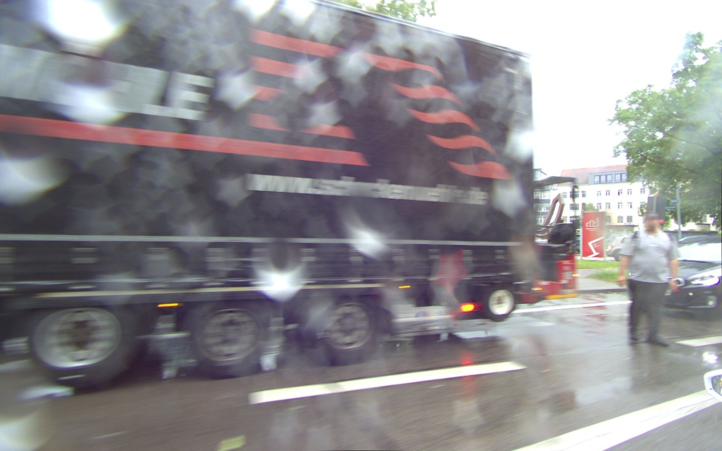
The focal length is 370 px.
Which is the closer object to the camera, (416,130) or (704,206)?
(416,130)

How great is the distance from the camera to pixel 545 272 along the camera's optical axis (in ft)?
19.4

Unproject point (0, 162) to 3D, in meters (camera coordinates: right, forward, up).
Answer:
(-3.06, 3.12, 0.53)

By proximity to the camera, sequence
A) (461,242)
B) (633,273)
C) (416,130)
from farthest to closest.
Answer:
(633,273) > (461,242) > (416,130)

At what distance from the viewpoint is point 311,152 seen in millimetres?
4090

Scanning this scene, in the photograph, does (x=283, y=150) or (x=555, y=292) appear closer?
(x=283, y=150)

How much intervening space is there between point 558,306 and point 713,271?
12.6ft

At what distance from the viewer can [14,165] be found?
3.14m

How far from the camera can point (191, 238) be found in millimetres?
3666

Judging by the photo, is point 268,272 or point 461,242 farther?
point 461,242

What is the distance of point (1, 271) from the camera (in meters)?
3.13

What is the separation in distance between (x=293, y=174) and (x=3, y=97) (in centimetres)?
252

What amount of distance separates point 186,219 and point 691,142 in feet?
60.7

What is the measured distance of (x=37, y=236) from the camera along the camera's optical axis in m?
3.22

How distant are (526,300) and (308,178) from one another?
12.6 feet

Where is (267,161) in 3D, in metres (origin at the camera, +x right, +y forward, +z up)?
(-1.02, 3.93, 0.68)

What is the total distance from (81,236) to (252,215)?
1506mm

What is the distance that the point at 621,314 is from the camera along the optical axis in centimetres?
546

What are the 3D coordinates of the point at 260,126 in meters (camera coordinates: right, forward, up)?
(-1.06, 3.83, 1.02)

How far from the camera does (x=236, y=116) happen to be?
3754 millimetres

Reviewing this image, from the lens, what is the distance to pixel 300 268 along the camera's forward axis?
401 cm

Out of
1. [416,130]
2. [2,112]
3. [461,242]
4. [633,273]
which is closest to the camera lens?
[2,112]

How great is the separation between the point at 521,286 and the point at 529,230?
0.83 metres
